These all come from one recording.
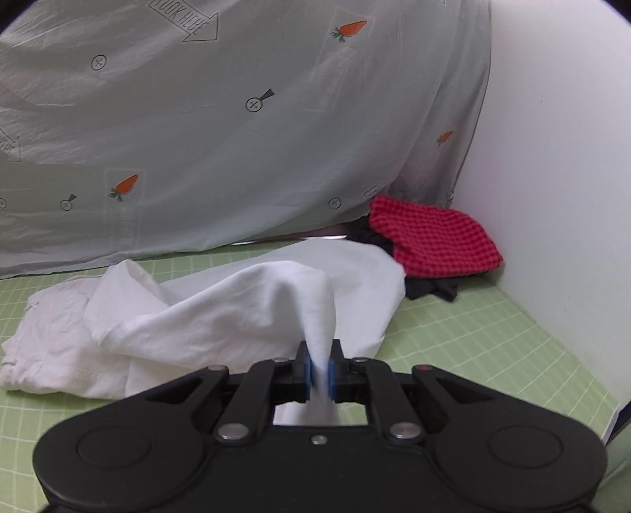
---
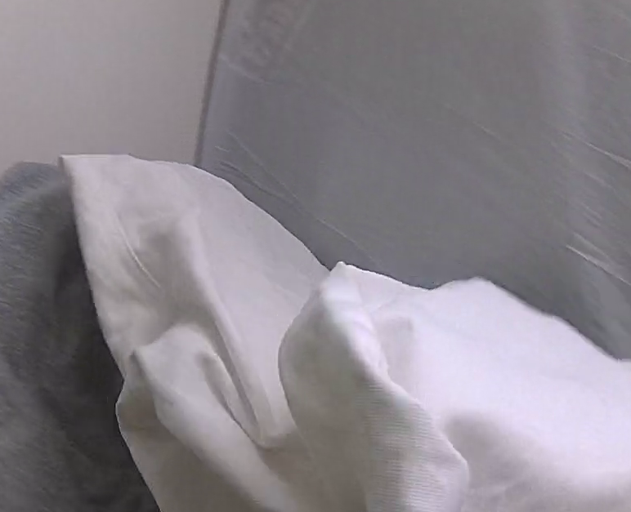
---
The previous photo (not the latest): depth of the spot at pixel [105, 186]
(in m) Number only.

0.395

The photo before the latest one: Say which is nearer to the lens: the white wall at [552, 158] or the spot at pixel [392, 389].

spot at pixel [392, 389]

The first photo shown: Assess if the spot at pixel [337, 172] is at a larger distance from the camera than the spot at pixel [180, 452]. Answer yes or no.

yes

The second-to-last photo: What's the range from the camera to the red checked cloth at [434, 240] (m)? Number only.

0.554

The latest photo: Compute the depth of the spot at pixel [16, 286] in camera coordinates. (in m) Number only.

0.321

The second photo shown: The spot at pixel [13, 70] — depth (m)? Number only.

0.344

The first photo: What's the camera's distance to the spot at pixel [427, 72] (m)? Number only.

0.456

